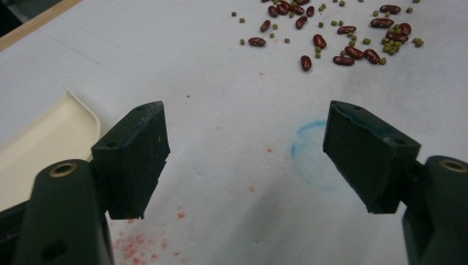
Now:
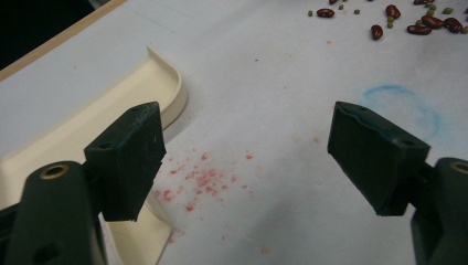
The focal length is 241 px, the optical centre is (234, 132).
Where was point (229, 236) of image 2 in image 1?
out of view
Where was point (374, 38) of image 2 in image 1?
[304, 69]
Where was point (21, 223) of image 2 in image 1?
on the gripper
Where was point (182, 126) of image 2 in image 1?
hidden
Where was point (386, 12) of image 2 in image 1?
[314, 42]
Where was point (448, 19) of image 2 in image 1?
[367, 50]
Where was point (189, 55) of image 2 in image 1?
[115, 92]
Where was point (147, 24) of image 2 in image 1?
[68, 54]
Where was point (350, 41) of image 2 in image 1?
[282, 73]
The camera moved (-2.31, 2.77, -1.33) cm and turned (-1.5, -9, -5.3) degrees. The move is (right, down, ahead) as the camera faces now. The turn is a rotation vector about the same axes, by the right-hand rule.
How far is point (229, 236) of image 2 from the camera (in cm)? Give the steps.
Same point in image 1: out of view, so can't triangulate
Depth by eye ≈ 13.7 cm
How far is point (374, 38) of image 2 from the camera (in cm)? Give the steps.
Same point in image 1: (304, 69)
Lens distortion: small
Without the rotation = (304, 69) rotated by (1.5, 9, 5.3) degrees = (354, 67)
Disparity in y = 67 - 38 = 29 px
Pixels from centre = 67 - 132 = -65 px
Depth = (focal length * move down - pixels from centre * move ahead) / disparity = (241 * 2.77 - (-65) * (-1.33)) / 29 = (667.57 - 86.45) / 29 = 581.12 / 29 = 20.0 cm
